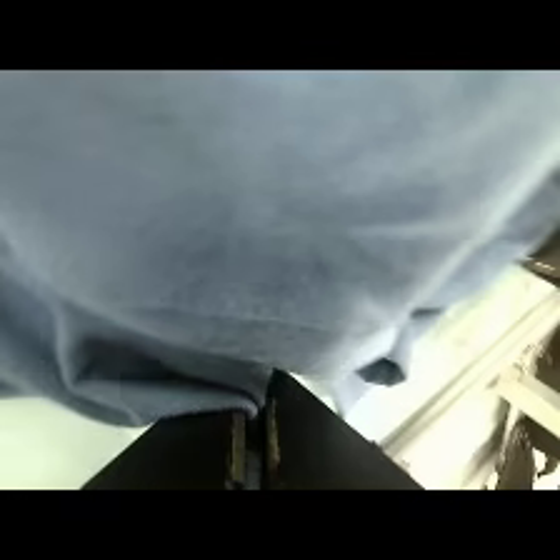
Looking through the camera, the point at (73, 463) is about 19.7 cm away.
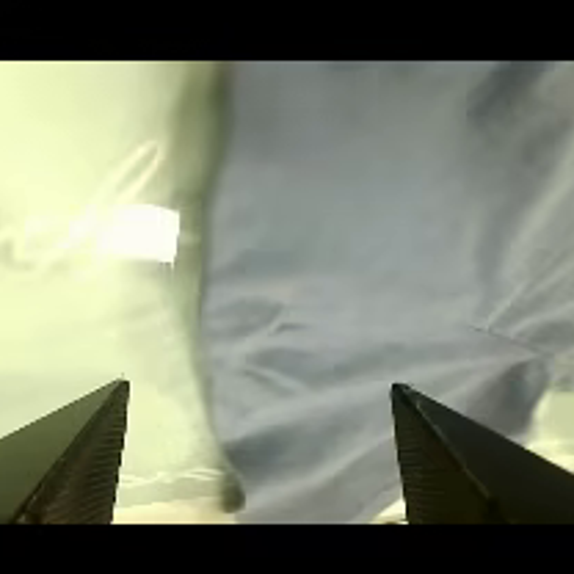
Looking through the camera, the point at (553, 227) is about 27.3 cm away.
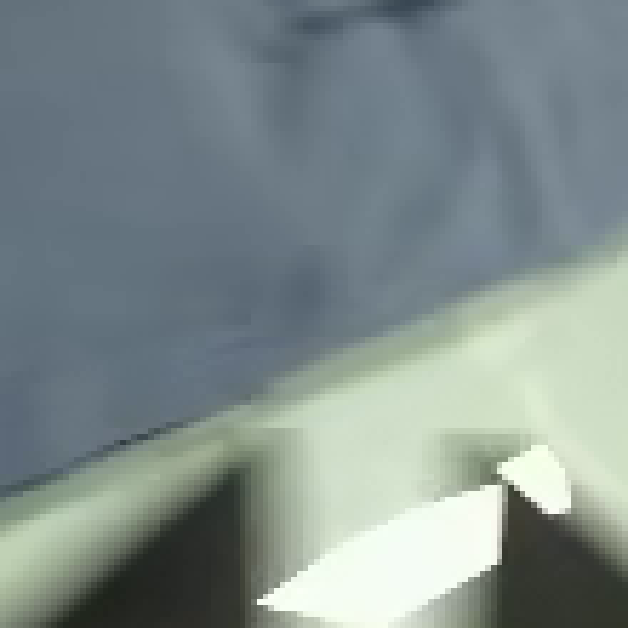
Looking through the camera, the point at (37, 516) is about 28.1 cm away.
